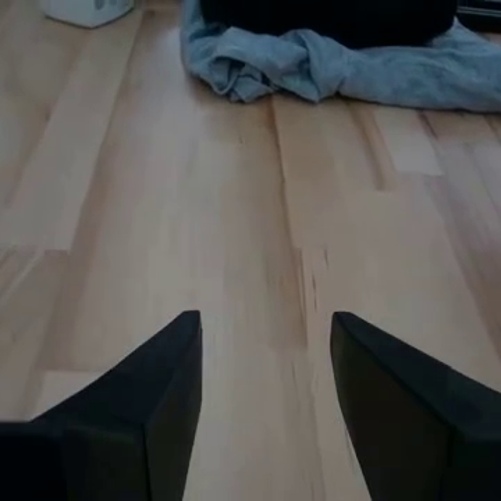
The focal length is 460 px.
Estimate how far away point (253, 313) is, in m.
0.257
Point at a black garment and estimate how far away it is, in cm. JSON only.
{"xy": [366, 22], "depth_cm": 43.6}
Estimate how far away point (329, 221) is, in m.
0.313
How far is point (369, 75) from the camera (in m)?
0.412
